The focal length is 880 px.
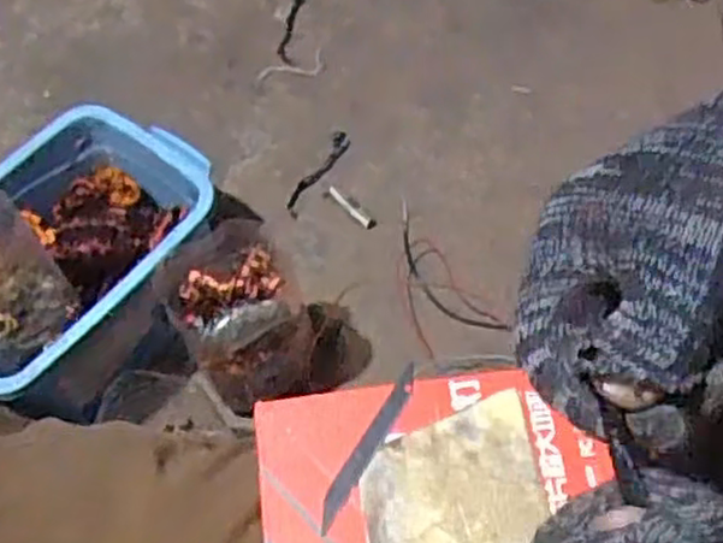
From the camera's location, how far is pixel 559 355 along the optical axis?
22.6cm

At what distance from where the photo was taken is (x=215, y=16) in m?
1.091

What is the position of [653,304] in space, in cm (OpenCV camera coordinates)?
(7.3, 0.8, 21.7)

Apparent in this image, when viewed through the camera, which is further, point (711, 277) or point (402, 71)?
point (402, 71)

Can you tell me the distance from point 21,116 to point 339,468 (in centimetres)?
84.4

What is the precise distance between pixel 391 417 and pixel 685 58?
30.80 inches

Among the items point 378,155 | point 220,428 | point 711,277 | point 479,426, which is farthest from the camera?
point 378,155

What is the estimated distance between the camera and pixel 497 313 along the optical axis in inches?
34.13

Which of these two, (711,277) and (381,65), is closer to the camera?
(711,277)

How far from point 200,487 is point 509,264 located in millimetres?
518

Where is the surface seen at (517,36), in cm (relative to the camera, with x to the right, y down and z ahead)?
(18.1, -27.1, 102.0)

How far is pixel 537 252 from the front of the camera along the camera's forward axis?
0.247 m

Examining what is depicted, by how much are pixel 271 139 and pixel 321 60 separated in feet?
0.384

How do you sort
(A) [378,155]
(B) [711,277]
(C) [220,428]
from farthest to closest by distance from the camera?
(A) [378,155] > (C) [220,428] > (B) [711,277]

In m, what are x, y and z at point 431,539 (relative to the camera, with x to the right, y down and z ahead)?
(0.028, 0.106, 0.344)

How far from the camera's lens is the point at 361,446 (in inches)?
14.30

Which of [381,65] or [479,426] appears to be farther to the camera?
[381,65]

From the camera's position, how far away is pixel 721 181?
0.225 m

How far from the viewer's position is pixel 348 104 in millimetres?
995

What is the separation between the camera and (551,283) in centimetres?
23.8

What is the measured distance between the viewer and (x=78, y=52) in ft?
3.553

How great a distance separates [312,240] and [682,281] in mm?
719

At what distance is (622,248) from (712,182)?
0.028 m
